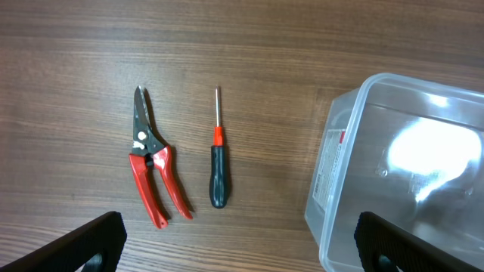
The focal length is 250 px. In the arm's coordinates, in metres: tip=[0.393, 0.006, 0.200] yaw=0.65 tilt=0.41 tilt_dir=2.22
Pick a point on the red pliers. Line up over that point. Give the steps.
Red pliers: at (150, 154)
Spot straight below the gripper: (241, 155)
Gap right in the image: about -0.112 m
Gap up in the image: about 0.002 m
Image right, in the arm's axes = (cos(yaw), sin(yaw)) = (cos(0.65), sin(0.65)) = (0.796, 0.605)
Image up, in the arm's axes = (-sin(yaw), cos(yaw)) = (-0.605, 0.796)
Move = gap right * image right + gap up * image up = -0.112 * (0.796, 0.605) + 0.002 * (-0.605, 0.796) = (-0.090, -0.066) m
Target = tip + move = (0.393, 0.006) + (-0.090, -0.066) = (0.303, -0.060) m
Distance to move = sqrt((-0.090)^2 + (-0.066)^2) = 0.112 m
Already lined up (within 0.02 m)? 0.112 >= 0.02, so no
